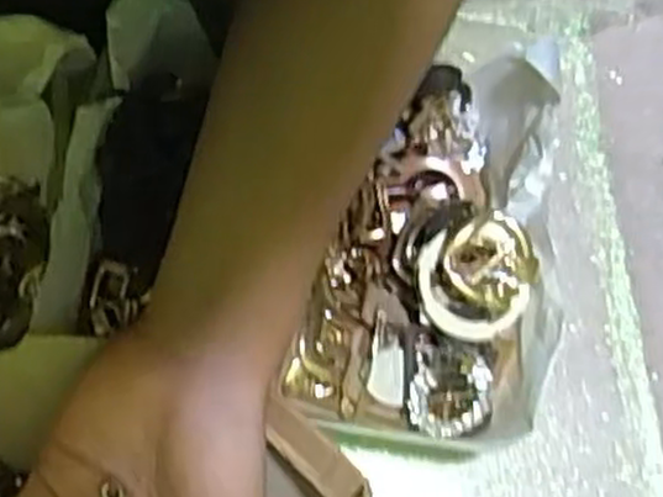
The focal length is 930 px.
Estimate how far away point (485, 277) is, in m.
0.380
